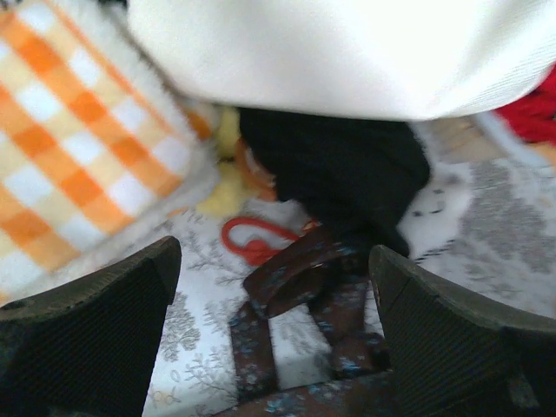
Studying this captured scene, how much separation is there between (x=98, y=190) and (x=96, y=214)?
14 millimetres

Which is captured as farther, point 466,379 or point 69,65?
point 69,65

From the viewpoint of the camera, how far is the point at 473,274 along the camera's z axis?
0.341 m

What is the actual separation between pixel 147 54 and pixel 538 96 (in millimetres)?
282

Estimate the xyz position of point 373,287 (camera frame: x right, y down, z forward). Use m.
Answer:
(0.041, 0.032, 0.145)

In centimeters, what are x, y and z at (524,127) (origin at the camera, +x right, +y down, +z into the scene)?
(18.2, -6.4, 24.6)

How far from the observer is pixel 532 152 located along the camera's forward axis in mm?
245

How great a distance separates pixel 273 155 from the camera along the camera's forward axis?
24.2 cm

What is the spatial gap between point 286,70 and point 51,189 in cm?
16.4

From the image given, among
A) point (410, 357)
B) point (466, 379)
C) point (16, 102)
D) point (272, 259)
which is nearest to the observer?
point (466, 379)

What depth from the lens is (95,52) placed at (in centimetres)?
21.0

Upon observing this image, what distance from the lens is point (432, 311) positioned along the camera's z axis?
0.299 feet

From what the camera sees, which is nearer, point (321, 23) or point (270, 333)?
point (321, 23)

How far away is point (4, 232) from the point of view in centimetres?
18.2

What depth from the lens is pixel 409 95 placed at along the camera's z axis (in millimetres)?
223

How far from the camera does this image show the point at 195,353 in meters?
0.260

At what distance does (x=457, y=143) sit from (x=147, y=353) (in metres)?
0.288

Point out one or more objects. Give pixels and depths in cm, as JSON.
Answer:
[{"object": "orange-checked towel", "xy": [69, 148], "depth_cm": 19.8}, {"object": "brown patterned strap", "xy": [295, 287], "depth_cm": 28.1}]
